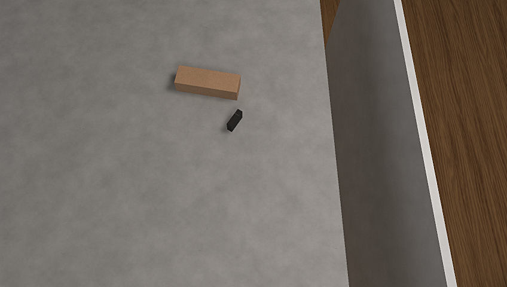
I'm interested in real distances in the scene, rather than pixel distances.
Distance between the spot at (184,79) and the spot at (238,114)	188 mm
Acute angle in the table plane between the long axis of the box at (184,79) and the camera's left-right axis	10°
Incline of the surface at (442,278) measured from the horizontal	89°
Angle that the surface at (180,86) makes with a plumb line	1°
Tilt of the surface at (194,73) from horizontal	0°
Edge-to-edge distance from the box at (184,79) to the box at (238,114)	45 mm
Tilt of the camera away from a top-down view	21°
